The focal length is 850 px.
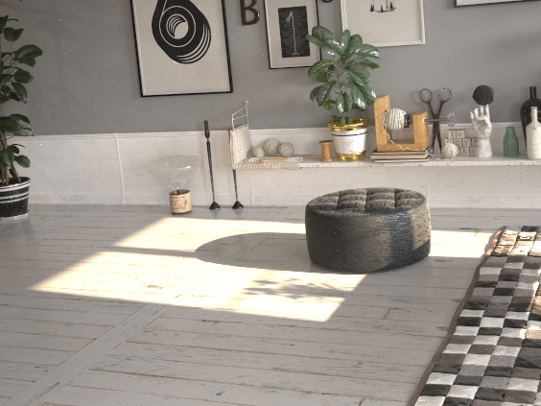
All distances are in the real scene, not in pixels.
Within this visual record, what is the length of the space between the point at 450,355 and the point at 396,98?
277cm

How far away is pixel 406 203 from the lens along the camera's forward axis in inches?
190

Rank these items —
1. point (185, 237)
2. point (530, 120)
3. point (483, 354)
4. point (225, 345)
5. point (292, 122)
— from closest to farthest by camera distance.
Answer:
1. point (483, 354)
2. point (225, 345)
3. point (530, 120)
4. point (185, 237)
5. point (292, 122)

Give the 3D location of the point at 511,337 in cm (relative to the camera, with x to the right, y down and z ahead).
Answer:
(103, 57, 370)

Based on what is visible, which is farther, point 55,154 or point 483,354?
point 55,154

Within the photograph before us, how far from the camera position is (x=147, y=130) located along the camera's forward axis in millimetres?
6843

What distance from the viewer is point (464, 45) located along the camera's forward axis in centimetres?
571

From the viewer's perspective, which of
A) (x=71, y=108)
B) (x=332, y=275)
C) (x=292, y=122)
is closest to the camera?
(x=332, y=275)

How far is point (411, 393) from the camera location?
3344 millimetres

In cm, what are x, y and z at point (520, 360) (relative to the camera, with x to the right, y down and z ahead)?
(100, 63, 347)

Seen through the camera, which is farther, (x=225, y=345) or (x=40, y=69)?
(x=40, y=69)

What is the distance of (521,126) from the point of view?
5685mm

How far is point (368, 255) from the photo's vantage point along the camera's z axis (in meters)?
4.70

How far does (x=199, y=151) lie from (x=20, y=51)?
1.64 m

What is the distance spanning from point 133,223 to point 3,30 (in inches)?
74.7

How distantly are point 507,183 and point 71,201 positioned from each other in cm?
364

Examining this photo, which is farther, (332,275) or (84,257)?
(84,257)

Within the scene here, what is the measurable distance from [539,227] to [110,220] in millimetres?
3162

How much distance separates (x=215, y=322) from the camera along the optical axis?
14.0 ft

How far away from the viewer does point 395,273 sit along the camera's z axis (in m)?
4.74

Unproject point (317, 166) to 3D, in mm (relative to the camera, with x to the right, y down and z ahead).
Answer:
(337, -260, 6016)

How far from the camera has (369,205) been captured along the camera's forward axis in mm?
4873

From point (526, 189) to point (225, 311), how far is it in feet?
8.20
